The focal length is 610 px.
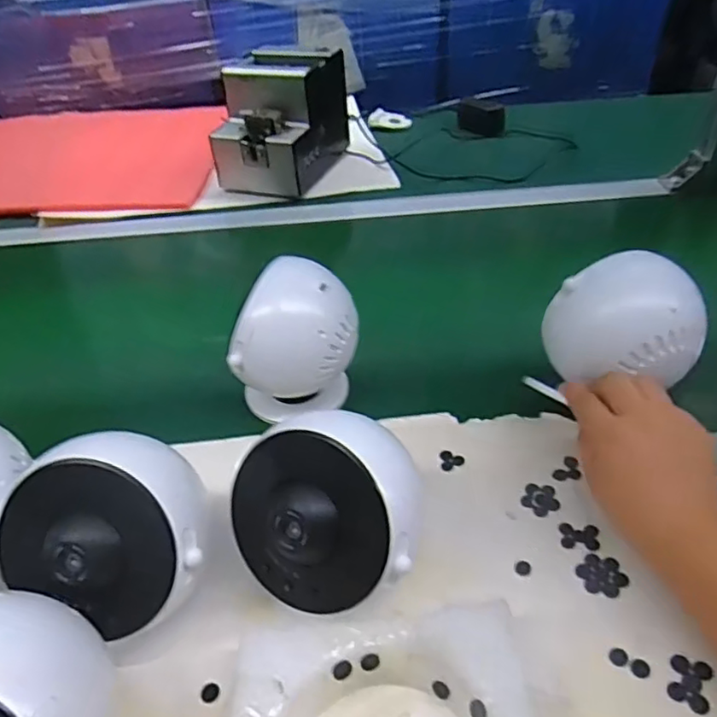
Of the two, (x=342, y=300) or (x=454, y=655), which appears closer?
(x=454, y=655)

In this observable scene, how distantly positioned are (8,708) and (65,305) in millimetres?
1139

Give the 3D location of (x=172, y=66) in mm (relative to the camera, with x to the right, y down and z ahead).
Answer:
(-335, -527, 1094)

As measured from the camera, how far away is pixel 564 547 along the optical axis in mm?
396

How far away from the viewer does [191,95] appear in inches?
43.80

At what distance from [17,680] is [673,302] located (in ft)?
1.349

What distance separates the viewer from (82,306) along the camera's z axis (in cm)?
125.9

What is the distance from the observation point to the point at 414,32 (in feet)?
3.588

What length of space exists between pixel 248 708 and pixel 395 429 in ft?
0.740

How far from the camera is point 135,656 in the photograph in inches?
13.52

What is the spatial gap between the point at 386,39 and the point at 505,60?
0.778 ft

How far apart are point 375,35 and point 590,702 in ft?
3.545

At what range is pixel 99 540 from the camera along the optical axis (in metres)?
0.306

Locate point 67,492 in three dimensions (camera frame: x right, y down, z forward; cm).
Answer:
(-15.0, 6.9, 31.2)

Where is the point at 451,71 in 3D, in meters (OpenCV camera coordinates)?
(0.178, -0.548, 1.157)

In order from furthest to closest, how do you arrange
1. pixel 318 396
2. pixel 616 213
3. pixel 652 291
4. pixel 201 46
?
pixel 201 46
pixel 616 213
pixel 318 396
pixel 652 291

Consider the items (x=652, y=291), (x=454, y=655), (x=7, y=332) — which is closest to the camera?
(x=454, y=655)

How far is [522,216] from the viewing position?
3.455ft

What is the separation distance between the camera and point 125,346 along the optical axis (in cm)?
131.6

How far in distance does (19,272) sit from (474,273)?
878 mm

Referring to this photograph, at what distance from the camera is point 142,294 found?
1.289 meters

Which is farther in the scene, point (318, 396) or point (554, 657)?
point (318, 396)

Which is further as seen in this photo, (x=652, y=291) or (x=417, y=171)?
(x=417, y=171)
